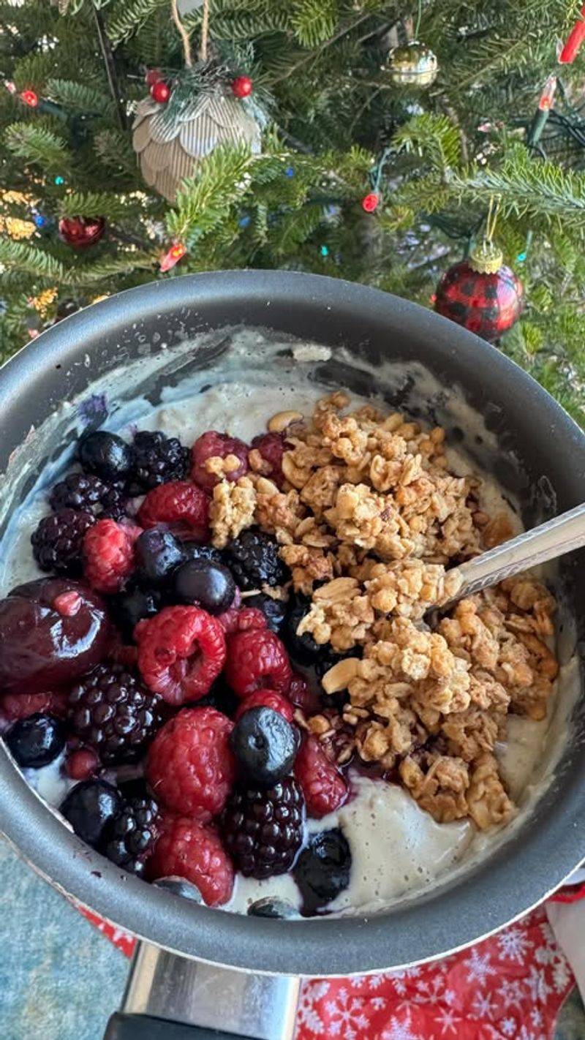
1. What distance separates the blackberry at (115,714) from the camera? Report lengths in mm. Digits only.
266
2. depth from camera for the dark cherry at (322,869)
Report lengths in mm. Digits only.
262
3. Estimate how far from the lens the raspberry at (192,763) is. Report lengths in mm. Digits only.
262
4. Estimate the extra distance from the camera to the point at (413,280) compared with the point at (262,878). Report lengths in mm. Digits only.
117
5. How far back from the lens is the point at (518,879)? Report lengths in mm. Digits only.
235
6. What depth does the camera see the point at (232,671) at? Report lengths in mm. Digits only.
282
